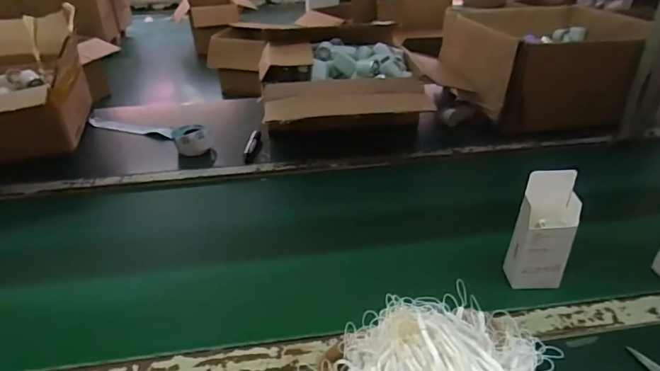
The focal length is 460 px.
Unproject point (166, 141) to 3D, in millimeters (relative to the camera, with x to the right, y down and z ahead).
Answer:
(-353, -95, 1000)

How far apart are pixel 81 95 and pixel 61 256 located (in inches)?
15.83

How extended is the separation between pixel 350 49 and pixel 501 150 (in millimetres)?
421

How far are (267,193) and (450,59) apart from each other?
1.873ft

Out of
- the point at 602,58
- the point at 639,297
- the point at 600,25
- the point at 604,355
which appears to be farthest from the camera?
the point at 600,25

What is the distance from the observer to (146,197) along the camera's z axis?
0.91 m

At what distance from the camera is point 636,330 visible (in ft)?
1.78

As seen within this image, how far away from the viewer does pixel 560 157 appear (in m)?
0.89

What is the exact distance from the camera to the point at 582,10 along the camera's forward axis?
1178mm

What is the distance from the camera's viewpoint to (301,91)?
3.053 ft

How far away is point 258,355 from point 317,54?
2.492ft

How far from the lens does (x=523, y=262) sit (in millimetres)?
591

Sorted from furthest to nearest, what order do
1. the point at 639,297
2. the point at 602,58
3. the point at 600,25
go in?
the point at 600,25 → the point at 602,58 → the point at 639,297

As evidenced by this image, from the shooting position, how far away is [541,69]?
0.91m

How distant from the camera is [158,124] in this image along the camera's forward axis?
1.18 metres

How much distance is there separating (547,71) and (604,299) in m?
0.50

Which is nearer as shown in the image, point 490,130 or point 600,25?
point 490,130

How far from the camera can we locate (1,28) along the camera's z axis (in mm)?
1108

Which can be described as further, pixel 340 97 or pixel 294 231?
pixel 294 231

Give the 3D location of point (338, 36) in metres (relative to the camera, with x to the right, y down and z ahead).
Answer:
(0.019, -0.353, 1.101)

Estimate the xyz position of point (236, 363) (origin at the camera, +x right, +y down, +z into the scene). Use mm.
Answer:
(-105, 199, 520)

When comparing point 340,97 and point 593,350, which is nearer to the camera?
point 593,350

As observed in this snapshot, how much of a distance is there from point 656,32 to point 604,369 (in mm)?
650
